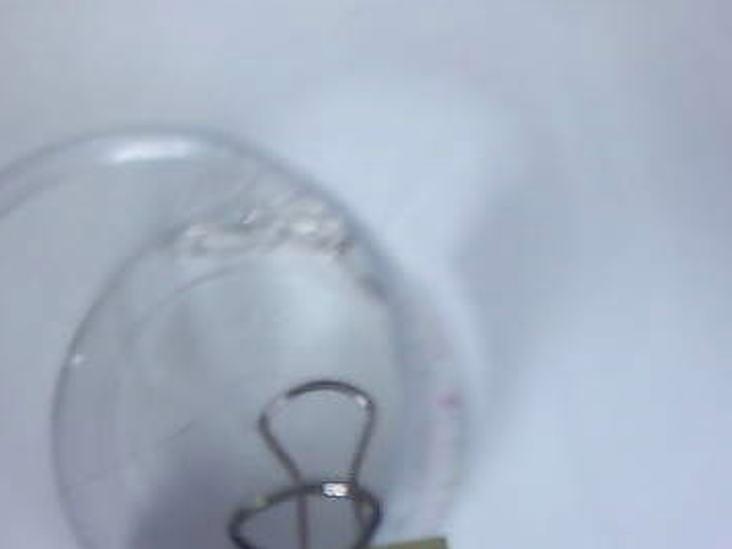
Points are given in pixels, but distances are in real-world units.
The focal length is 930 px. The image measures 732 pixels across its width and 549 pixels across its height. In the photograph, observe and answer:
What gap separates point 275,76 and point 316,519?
10.8cm

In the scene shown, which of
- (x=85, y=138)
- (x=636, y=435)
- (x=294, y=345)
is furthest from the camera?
(x=85, y=138)

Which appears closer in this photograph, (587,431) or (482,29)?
(587,431)

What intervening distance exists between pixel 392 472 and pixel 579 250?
0.216 feet

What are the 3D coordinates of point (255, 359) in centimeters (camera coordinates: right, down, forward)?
(-2.6, 2.0, 22.3)

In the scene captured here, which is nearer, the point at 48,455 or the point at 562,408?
the point at 562,408

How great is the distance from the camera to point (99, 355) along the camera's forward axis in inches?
9.14

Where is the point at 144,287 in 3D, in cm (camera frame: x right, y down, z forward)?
(-5.4, 0.3, 23.3)

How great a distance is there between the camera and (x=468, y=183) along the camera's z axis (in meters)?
0.220

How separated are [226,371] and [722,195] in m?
0.122

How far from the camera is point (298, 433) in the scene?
0.715 feet

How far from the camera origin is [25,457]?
9.15 inches

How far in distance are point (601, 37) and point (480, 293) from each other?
0.069 meters

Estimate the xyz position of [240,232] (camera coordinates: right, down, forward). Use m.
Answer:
(-0.030, -0.010, 0.229)

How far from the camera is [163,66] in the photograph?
243 millimetres

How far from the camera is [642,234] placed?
209mm

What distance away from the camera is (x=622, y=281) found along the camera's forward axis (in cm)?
20.8

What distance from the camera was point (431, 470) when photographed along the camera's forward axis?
20.9cm

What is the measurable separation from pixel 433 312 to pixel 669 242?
0.185ft

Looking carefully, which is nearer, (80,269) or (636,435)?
(636,435)

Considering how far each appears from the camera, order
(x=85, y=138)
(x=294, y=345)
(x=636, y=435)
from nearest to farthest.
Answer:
1. (x=636, y=435)
2. (x=294, y=345)
3. (x=85, y=138)

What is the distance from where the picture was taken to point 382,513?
209 mm
